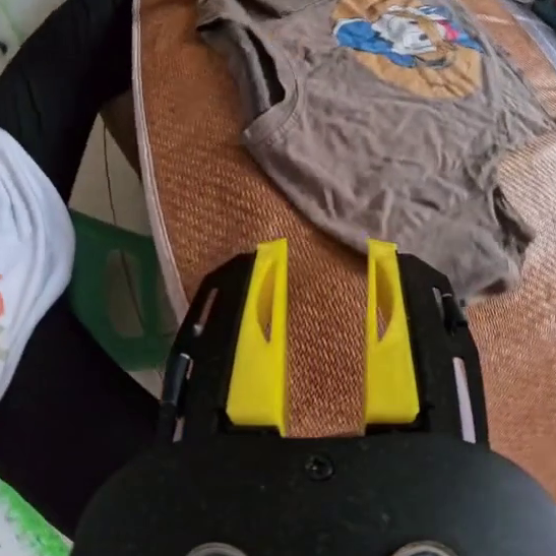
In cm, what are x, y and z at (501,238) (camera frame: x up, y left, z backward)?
(4.8, -28.6, -29.3)

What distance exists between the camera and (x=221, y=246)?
0.289 m

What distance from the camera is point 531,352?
277mm

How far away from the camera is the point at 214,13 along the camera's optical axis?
30.4cm

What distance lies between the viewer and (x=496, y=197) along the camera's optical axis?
0.300 meters

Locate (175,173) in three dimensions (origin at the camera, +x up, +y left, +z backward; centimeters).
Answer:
(11.0, 11.6, -29.6)

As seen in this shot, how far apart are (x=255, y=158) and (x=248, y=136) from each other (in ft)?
0.083

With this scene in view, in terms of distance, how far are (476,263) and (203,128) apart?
361 millimetres

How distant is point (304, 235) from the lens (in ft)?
0.940

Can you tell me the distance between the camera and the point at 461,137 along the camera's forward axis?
12.16 inches

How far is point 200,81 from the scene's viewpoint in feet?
1.023

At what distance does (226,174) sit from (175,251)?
9.6 cm

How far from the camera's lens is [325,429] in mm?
256

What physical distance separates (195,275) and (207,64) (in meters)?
0.277

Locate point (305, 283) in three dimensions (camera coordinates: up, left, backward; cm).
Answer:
(-0.5, -2.6, -27.9)

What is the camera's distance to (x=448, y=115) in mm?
312

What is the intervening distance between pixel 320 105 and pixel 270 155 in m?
0.095

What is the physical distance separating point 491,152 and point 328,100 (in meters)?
0.251
